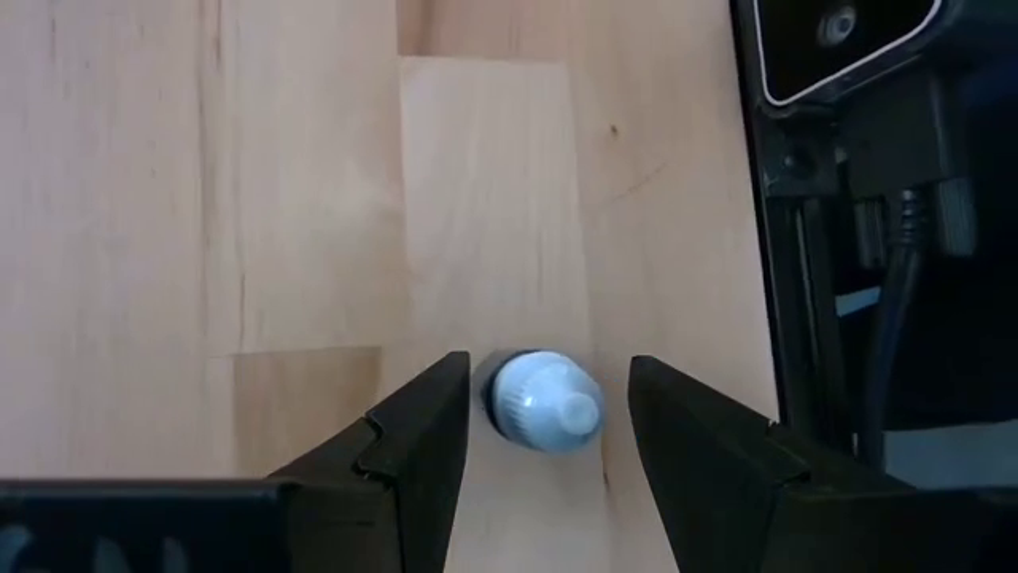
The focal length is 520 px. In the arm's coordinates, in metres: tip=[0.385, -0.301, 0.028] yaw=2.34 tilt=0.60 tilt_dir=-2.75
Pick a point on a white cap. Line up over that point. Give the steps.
White cap: at (546, 395)
Where the gripper would land: (560, 381)
Error right in the image ~ -0.005 m
Error up in the image ~ -0.002 m
Image right, in the arm's axes = (cos(yaw), sin(yaw)) = (cos(2.34), sin(2.34)) = (-0.696, 0.718)
Image up, in the arm's axes = (-sin(yaw), cos(yaw)) = (-0.718, -0.696)
Move = error right * image right + error up * image up = -0.005 * (-0.696, 0.718) + (-0.002) * (-0.718, -0.696) = (0.005, -0.002) m
Goal = tip + move = (0.385, -0.301) + (0.005, -0.002) = (0.390, -0.303) m
Distance to move = sqrt(0.005**2 + (-0.002)**2) = 0.005 m
Already lined up (within 0.02 m)? 0.005 < 0.02, so yes
